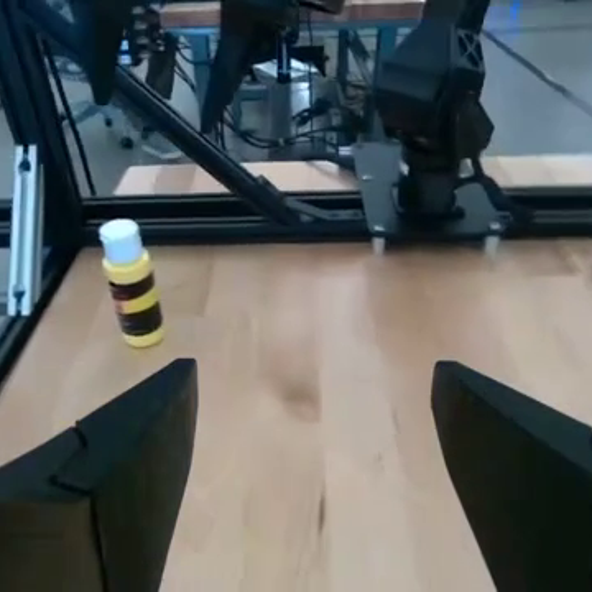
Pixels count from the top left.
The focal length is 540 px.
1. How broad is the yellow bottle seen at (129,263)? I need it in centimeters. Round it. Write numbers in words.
Three centimetres.
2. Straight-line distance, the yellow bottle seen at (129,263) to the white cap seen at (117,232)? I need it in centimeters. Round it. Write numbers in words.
Two centimetres.
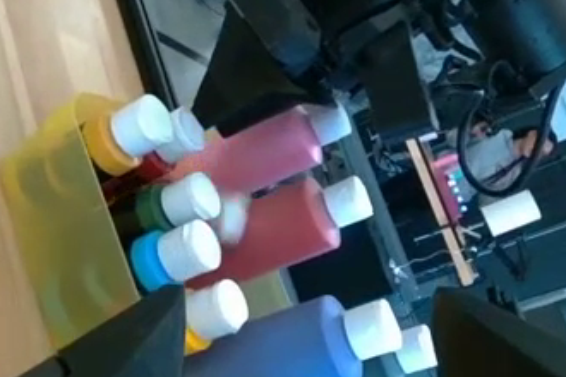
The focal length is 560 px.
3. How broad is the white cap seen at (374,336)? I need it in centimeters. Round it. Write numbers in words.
Three centimetres.
